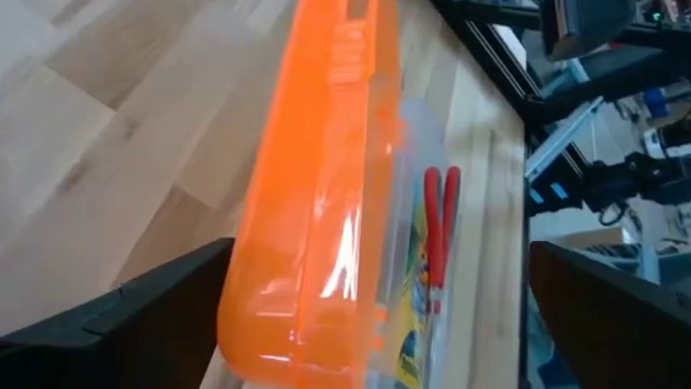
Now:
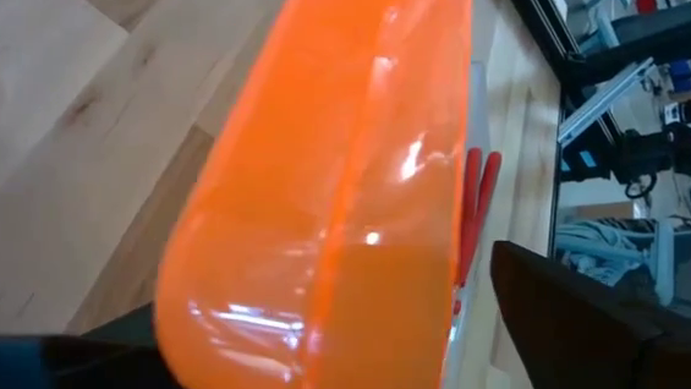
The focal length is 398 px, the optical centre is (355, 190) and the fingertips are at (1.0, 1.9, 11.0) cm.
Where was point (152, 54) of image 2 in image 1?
[135, 128]
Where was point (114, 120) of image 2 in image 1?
[102, 187]
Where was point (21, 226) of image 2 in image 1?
[20, 282]
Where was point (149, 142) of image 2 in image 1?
[133, 203]
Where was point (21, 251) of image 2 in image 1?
[19, 303]
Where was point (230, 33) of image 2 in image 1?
[205, 104]
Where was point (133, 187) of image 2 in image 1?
[119, 243]
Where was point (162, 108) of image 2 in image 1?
[144, 173]
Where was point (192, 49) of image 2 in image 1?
[171, 120]
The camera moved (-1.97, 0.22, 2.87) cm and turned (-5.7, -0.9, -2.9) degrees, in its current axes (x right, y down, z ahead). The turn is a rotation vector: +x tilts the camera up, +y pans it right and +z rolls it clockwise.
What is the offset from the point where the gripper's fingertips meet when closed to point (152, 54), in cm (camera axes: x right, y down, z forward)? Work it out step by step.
In image 1: (135, 128)
Lens distortion: small
Corrected for the turn = (135, 128) rotated by (5.7, 0.9, 2.9) degrees = (143, 76)
Shift in y = 76 - 54 = 22 px
Pixels from centre = 76 - 190 = -114 px
Depth = (focal length * move down - pixels from centre * move ahead) / shift = (398 * 0.22 - (-114) * 2.87) / 22 = (87.56 - (-327.18)) / 22 = 414.74 / 22 = 18.9 cm
Right of the camera ~ -9.8 cm
Down from the camera ~ -6.5 cm
Offset = (right, down, depth) - fingertips = (-9.8, -6.5, 18.9) - (1.0, 1.9, 11.0) = (-10.8, -8.4, 7.9) cm
Between the fingers? no
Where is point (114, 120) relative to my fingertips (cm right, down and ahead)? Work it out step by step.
In image 1: (102, 187)
Lens distortion: small
Corrected for the turn = (102, 187) rotated by (5.7, 0.9, 2.9) degrees = (110, 135)
Shift in y = 135 - 120 = 15 px
Pixels from centre = 135 - 190 = -55 px
Depth = (focal length * move down - pixels from centre * move ahead) / shift = (398 * 0.22 - (-55) * 2.87) / 15 = (87.56 - (-157.85)) / 15 = 245.41 / 15 = 16.4 cm
Right of the camera ~ -10.1 cm
Down from the camera ~ -2.9 cm
Offset = (right, down, depth) - fingertips = (-10.1, -2.9, 16.4) - (1.0, 1.9, 11.0) = (-11.1, -4.8, 5.4) cm
Between the fingers? no
